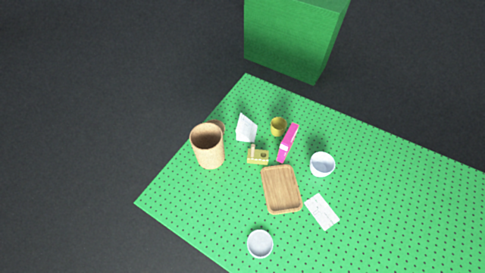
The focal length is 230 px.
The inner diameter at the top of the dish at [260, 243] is 60 millimeters.
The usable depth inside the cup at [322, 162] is 43 millimeters.
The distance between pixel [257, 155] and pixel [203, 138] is 171 millimeters.
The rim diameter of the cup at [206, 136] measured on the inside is 83 millimeters.
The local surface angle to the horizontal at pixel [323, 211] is 0°.
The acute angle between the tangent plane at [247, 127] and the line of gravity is 45°.
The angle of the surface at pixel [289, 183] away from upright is 89°.
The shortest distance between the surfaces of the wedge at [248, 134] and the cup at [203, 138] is 56 millimeters.
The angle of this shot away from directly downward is 32°.
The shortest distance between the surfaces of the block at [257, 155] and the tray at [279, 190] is 10 millimeters.
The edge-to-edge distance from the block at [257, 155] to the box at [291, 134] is 27 millimeters.
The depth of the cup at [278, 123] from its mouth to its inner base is 37 millimeters.
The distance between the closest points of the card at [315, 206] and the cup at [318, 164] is 48 millimeters.
